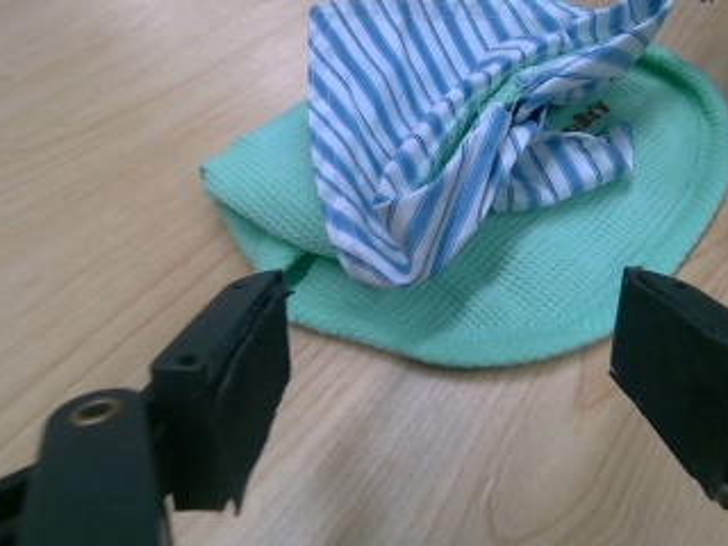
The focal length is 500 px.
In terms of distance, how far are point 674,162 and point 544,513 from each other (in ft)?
0.44

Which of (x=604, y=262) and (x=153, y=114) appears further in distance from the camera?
(x=153, y=114)

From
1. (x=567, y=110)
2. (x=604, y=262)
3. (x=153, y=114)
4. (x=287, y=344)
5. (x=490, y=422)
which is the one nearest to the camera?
(x=287, y=344)

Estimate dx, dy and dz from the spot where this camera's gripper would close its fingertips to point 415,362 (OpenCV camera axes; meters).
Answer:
(-0.003, 0.020, 0.036)

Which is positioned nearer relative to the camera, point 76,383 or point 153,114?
point 76,383

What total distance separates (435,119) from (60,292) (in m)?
0.14

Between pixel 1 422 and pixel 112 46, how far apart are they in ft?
0.60

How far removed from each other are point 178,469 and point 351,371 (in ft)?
0.27

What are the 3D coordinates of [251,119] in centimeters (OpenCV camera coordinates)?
(-4.7, -6.5, 21.2)

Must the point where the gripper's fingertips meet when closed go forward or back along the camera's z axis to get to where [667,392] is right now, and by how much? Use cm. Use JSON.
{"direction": "back", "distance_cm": 3.3}

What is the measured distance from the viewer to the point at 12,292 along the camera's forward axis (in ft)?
0.58

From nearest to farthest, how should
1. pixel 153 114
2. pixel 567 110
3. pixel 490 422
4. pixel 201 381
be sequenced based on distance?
pixel 201 381, pixel 490 422, pixel 567 110, pixel 153 114

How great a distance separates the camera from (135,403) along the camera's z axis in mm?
67

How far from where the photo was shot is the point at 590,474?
126mm

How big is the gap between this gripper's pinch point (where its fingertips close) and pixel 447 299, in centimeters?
4.4

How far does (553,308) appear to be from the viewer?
5.92 inches

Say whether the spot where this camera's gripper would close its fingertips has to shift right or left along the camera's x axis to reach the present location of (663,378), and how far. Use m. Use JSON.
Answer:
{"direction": "right", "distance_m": 0.033}

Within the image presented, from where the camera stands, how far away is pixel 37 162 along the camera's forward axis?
0.21m

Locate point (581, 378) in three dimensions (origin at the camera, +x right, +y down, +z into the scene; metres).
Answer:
(0.063, 0.031, 0.139)

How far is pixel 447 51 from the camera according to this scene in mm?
169

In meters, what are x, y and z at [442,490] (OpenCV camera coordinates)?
(0.021, 0.057, 0.129)

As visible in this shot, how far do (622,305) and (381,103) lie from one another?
3.84 inches

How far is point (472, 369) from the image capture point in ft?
0.47

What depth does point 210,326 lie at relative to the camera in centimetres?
7.8

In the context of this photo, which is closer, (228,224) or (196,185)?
(228,224)

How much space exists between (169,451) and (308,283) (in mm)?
97

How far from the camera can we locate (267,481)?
137mm
